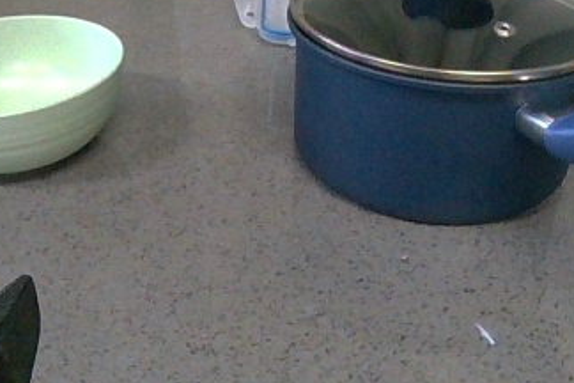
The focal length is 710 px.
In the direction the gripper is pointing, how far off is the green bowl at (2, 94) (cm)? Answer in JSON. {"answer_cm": 33.6}
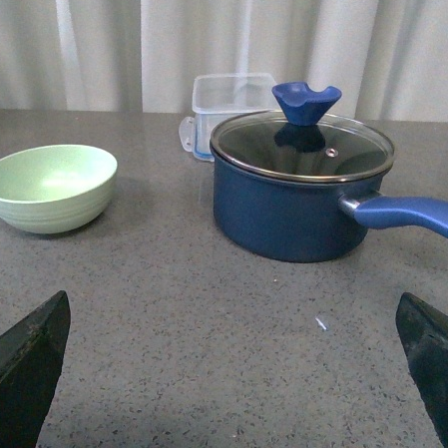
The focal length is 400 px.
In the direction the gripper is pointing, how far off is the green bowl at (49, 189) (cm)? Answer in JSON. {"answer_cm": 33.6}
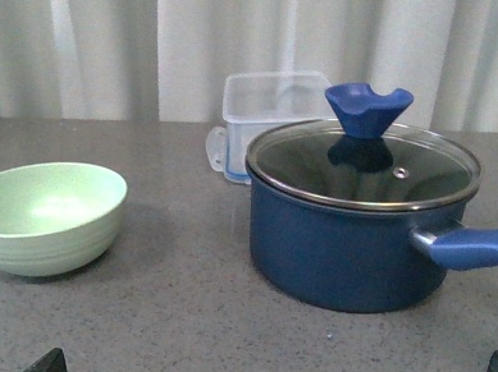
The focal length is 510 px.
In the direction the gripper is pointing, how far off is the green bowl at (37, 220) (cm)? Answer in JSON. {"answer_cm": 33.4}
